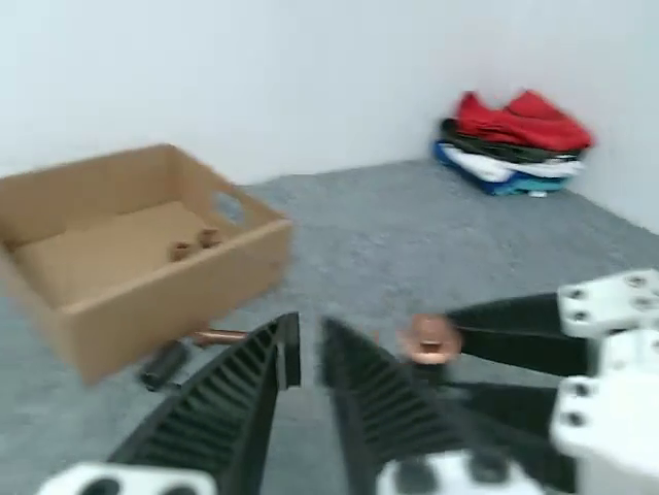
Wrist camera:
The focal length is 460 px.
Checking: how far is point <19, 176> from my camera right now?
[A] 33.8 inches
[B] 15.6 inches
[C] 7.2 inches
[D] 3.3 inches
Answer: B
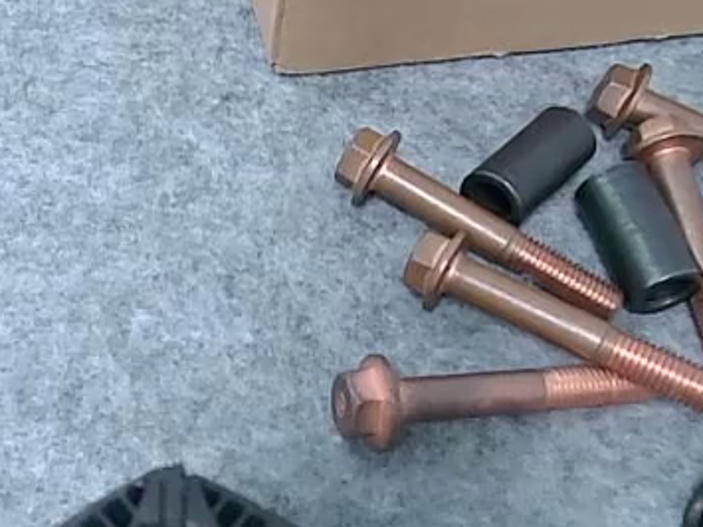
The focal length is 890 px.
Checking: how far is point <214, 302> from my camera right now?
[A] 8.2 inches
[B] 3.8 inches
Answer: A
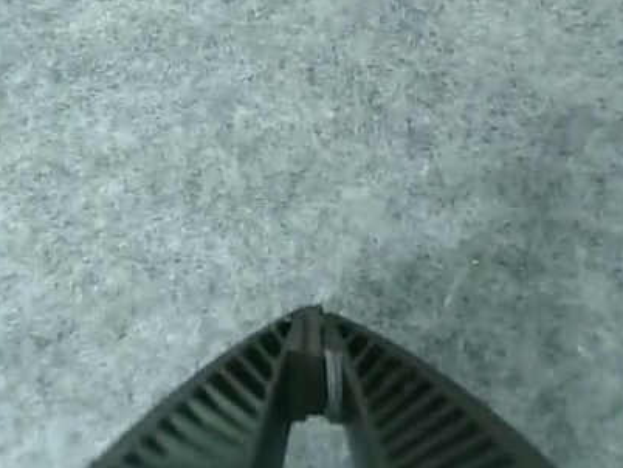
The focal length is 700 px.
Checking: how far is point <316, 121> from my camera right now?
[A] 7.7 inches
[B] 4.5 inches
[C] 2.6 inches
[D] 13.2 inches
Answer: A
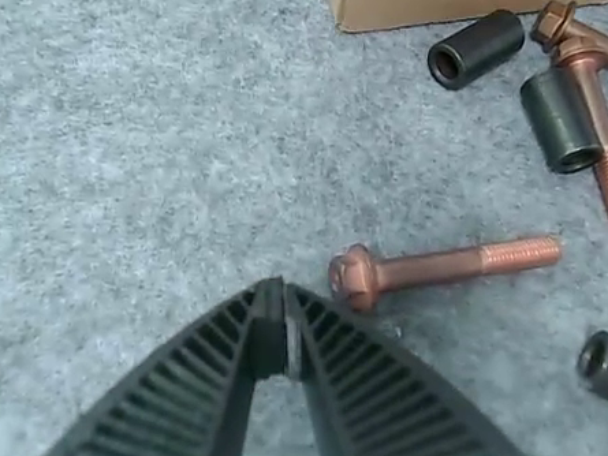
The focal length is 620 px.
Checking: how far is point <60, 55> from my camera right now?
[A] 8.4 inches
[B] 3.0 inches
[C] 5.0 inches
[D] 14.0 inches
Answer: A
